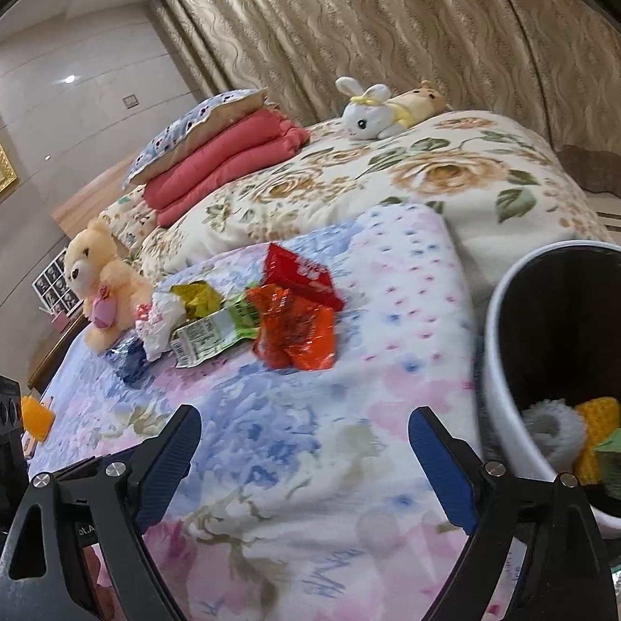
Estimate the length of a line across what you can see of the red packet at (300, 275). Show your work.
True size ≈ 6.4 cm
Opposite edges: (264, 262), (334, 287)
Apparent size = √((334 - 264)² + (287 - 262)²) = 74 px
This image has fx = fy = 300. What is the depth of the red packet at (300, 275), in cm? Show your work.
Depth = focal length × true size / apparent size = 300 × 6.4 / 74 = 25.9 cm
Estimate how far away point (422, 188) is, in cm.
35.7
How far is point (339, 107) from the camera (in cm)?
122.1
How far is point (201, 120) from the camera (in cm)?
71.1
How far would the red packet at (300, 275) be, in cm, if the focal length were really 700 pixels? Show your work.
Depth = focal length × true size / apparent size = 700 × 6.4 / 74 = 60.5 cm
